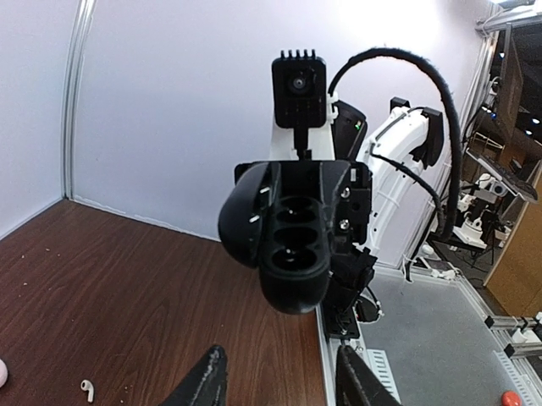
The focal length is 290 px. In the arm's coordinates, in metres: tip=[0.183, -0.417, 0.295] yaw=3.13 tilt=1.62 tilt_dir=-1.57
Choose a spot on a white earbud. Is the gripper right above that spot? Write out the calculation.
White earbud: at (87, 386)
Spot straight below the gripper: (281, 358)
Offset right in the picture ≈ -0.192 m
Offset up in the picture ≈ 0.091 m, ignoring height (the point only appears below the landing spot because of the viewpoint)
Picture right, in the arm's axes = (cos(yaw), sin(yaw)) = (cos(3.13), sin(3.13)) = (-1.000, 0.012)
Picture up, in the arm's axes = (-sin(yaw), cos(yaw)) = (-0.012, -1.000)
Move = offset right · picture right + offset up · picture up = -0.192 · (-1.000, 0.012) + 0.091 · (-0.012, -1.000) = (0.191, -0.093) m
Goal = tip + move = (0.183, -0.417) + (0.191, -0.093) = (0.374, -0.510) m
Distance to move = √(0.191² + (-0.093)²) = 0.212 m
Lined up (within 0.02 m)? 0.212 ≥ 0.02, so no
